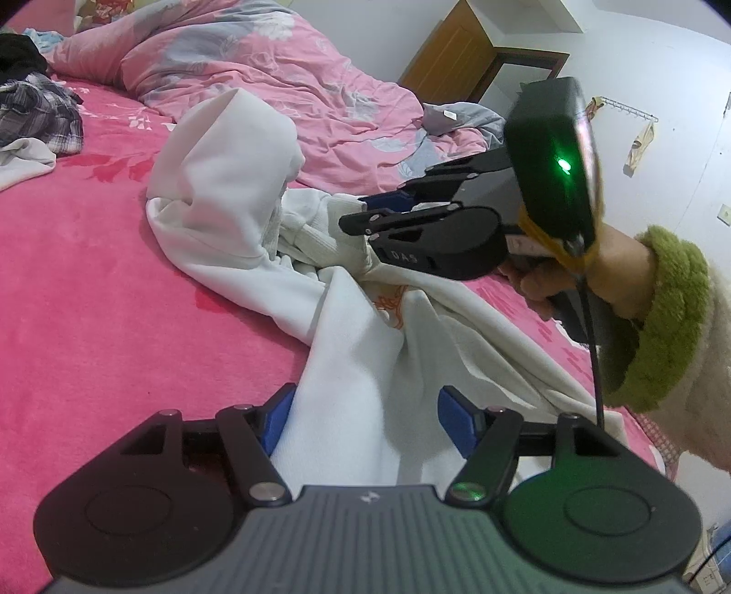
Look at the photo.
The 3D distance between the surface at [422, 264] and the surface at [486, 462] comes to 13.7 centimetres.
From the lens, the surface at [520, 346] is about 25.1 centimetres away.
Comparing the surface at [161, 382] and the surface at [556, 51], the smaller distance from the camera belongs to the surface at [161, 382].
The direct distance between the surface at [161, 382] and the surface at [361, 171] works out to 50.3 centimetres.
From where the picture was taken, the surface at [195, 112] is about 17.9 centimetres away.
